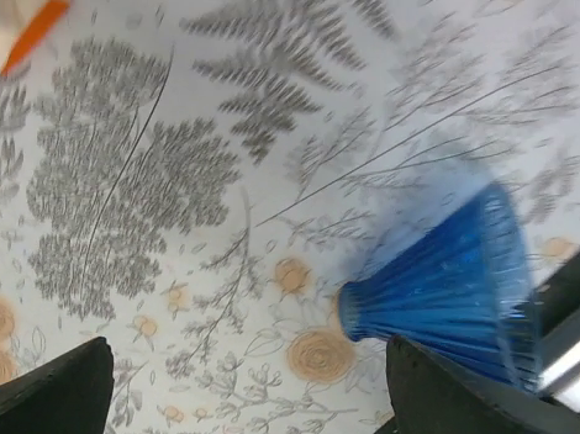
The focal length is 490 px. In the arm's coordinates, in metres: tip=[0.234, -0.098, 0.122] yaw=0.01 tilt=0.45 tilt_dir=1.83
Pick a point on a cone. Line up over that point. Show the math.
Cone: pixel (454, 292)
Where the gripper would land: (276, 231)
Offset right in the image ≈ 0.079 m
Offset up in the image ≈ -0.007 m
Image right, in the arm's axes = (cos(yaw), sin(yaw)) = (cos(0.01), sin(0.01)) = (1.000, 0.010)
Image up, in the arm's axes = (-sin(yaw), cos(yaw)) = (-0.010, 1.000)
Move = offset right × image right + offset up × image up = 0.079 × (1.000, 0.010) + (-0.007) × (-0.010, 1.000) = (0.079, -0.006) m
New position = tip + move = (0.234, -0.098) + (0.079, -0.006) = (0.313, -0.104) m
Distance to move = √(0.079² + (-0.006)²) = 0.079 m
Lined up already (within 0.02 m)? 0.079 ≥ 0.02, so no
